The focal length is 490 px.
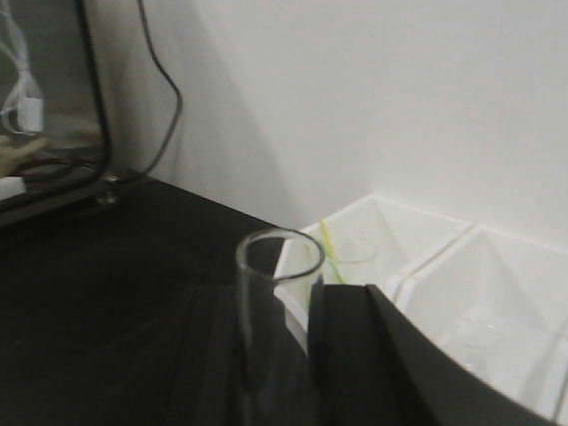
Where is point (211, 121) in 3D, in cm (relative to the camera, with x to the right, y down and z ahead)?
(-14.1, -17.7, 95.5)

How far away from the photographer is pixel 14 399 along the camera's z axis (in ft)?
1.777

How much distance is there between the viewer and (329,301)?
0.343 feet

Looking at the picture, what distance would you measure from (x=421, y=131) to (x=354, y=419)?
0.638m

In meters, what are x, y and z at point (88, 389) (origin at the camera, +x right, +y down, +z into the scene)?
(-0.215, 0.194, 0.556)

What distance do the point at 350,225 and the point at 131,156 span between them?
27.02 inches

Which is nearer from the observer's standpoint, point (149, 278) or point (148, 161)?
point (149, 278)

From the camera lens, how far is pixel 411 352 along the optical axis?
8.6 cm

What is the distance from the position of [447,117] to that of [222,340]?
611 millimetres

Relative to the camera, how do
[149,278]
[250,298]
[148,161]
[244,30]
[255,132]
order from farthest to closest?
1. [148,161]
2. [255,132]
3. [244,30]
4. [149,278]
5. [250,298]

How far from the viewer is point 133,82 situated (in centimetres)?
106.9

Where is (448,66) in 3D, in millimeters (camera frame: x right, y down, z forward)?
(207, -185, 620)

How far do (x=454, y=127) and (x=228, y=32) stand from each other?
431 millimetres

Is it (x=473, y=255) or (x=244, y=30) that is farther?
(x=244, y=30)

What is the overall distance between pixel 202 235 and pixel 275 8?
0.409m

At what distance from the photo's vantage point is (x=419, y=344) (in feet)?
0.294

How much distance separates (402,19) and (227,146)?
0.427 m

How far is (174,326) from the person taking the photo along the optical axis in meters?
0.099

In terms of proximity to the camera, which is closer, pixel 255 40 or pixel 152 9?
pixel 255 40

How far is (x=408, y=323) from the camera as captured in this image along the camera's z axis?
98 millimetres

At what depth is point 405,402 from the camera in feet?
0.256

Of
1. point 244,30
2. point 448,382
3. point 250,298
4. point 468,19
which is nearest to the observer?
point 448,382

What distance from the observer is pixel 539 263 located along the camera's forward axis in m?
0.615
